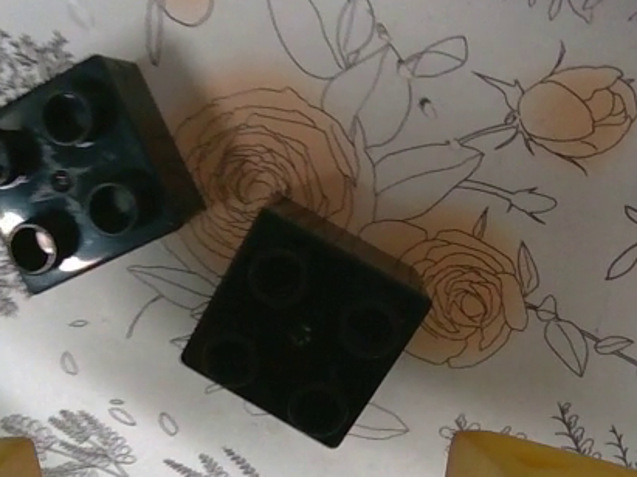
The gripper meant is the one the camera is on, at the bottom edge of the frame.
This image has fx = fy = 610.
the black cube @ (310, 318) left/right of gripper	right
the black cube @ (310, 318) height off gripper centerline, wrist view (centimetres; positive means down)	-2
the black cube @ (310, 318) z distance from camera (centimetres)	10
